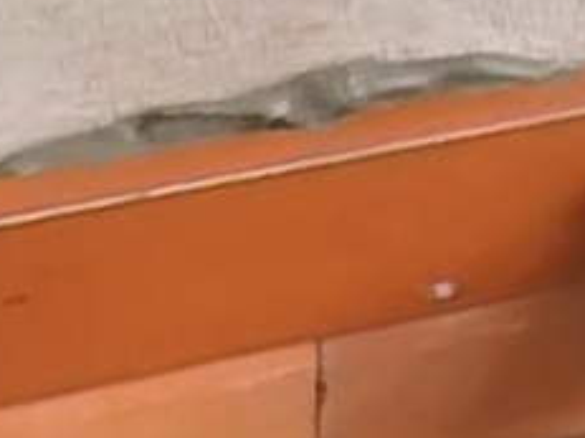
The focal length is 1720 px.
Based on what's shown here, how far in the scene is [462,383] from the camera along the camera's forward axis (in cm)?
48.1

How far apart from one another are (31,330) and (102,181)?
4.4 centimetres

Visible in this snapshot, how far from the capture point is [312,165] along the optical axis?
420 mm

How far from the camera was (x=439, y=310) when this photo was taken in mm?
463

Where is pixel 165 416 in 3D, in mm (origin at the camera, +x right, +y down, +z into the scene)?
(-34, 53, 457)

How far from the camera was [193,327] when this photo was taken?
1.449 feet

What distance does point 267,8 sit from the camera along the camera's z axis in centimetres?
42.2

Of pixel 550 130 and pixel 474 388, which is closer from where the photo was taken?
pixel 550 130

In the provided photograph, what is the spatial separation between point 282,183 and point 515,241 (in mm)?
70

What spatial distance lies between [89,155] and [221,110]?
0.034 meters

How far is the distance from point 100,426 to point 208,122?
89 millimetres

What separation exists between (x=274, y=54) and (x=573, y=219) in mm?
92

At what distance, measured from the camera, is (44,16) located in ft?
1.324

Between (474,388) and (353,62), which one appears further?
(474,388)

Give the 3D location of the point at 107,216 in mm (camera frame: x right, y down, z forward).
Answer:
(-44, -1, 412)

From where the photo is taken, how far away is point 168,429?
46.1 centimetres

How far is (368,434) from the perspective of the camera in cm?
48.3

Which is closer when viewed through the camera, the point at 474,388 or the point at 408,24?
the point at 408,24

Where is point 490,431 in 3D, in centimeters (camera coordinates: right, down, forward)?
(5.8, 6.2, 50.0)

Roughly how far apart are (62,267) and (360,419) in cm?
10.7

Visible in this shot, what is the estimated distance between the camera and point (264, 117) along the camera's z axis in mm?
425
